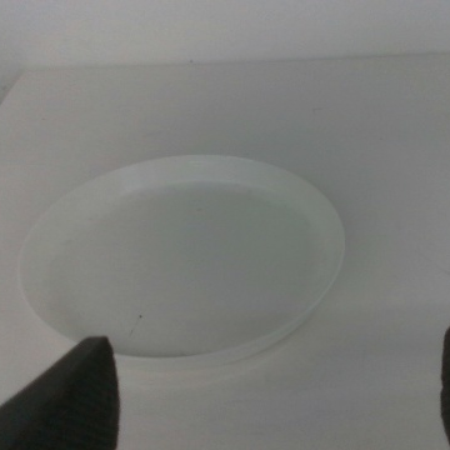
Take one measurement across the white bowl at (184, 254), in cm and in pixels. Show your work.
True size ≈ 18.3 cm
Opposite edges: (20, 262), (340, 262)
Apparent size = 340 - 20 = 320 px
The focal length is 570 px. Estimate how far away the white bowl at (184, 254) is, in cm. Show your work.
Depth = focal length · true size / apparent size = 570 · 18.3 / 320 = 32.6 cm
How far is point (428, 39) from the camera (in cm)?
59.9
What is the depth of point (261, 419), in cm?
25.5
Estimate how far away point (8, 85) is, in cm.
60.2
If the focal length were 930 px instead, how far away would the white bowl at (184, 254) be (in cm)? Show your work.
Depth = focal length · true size / apparent size = 930 · 18.3 / 320 = 53.2 cm
